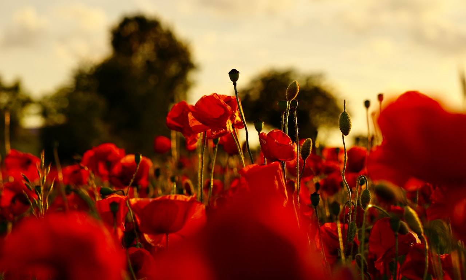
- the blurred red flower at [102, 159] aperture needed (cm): 6.6
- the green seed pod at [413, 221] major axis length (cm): 2.6
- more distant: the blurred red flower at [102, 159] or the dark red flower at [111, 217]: blurred red flower
